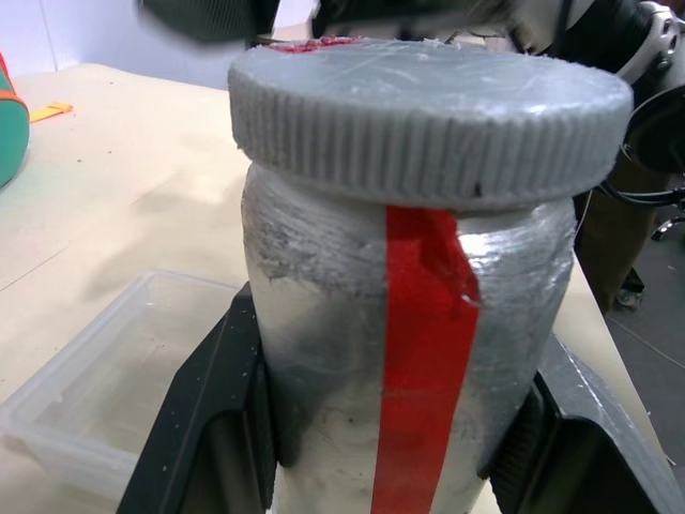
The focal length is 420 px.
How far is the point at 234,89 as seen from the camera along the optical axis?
0.188 feet

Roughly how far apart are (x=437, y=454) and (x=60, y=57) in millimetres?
882

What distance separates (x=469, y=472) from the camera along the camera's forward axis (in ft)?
0.215

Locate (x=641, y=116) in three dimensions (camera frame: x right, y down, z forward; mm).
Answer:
(186, -89, 259)

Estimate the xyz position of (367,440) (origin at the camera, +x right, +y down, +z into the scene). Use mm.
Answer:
(4, 26, 60)

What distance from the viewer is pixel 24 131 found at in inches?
15.08

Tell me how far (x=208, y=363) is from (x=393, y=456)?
3.1 cm

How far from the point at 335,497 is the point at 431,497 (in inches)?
0.61

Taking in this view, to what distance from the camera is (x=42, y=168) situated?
40.9cm

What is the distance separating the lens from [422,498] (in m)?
0.066

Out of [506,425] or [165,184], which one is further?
[165,184]

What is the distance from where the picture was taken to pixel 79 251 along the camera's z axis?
31.4 cm

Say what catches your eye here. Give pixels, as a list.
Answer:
- shallow clear plastic box (102, 387)
- ribbed pale grey screw lid (428, 102)
- small silvery jar (412, 354)

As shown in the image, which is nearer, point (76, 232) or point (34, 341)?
point (34, 341)

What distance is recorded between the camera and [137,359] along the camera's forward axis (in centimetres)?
23.7

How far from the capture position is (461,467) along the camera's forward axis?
0.064 metres

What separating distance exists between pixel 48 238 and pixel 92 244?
0.114ft

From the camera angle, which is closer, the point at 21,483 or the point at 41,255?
the point at 21,483
